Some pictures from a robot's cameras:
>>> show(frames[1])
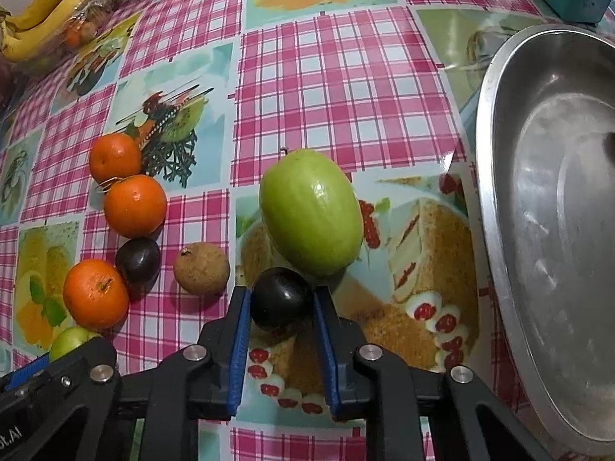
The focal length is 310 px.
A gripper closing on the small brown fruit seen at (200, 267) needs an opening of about 26 mm.
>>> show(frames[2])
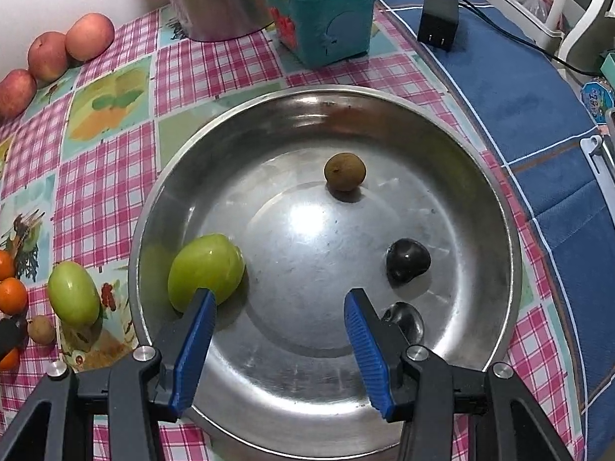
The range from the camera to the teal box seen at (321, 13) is 187 mm.
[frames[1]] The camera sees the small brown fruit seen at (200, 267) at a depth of 127 mm.
